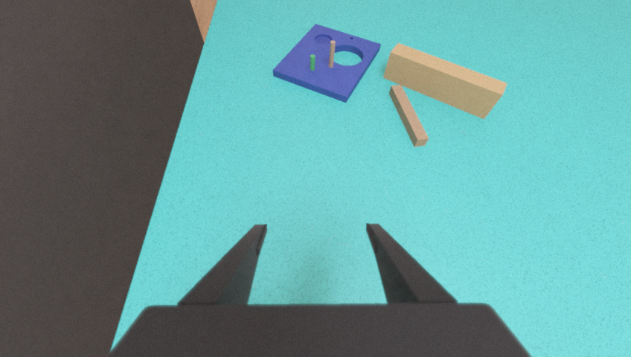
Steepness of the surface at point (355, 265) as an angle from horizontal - 0°
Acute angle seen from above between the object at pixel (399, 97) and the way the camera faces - 14°
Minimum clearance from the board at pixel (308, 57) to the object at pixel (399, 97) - 48 mm
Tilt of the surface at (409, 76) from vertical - 0°
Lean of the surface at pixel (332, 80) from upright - 90°
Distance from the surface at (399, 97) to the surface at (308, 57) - 154 mm
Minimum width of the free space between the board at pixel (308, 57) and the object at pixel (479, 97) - 29 mm
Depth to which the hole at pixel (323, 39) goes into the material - 4 mm
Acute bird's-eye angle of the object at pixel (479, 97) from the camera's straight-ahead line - 60°
